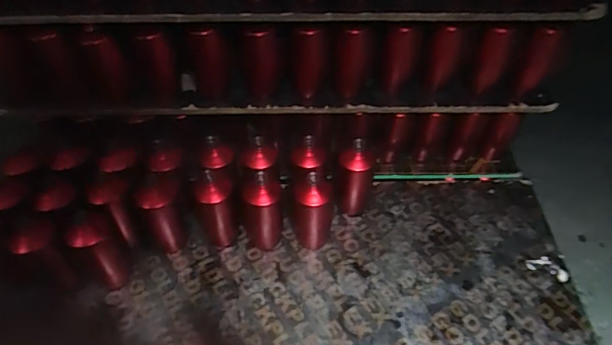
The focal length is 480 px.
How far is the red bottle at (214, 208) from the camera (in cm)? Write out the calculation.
Edge pixels: (210, 169), (219, 247)
Physical size: about 16.6 cm
Size in the image = sqrt((219 - 210)^2 + (247 - 169)^2) = 79 px
Distance = focal length * physical size / size in the image = 480 * 16.6 / 79 = 100.9 cm
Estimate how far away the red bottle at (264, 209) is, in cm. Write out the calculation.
Edge pixels: (260, 170), (264, 250)
Physical size: about 16.9 cm
Size in the image = sqrt((264 - 260)^2 + (250 - 170)^2) = 80 px
Distance = focal length * physical size / size in the image = 480 * 16.9 / 80 = 101.4 cm
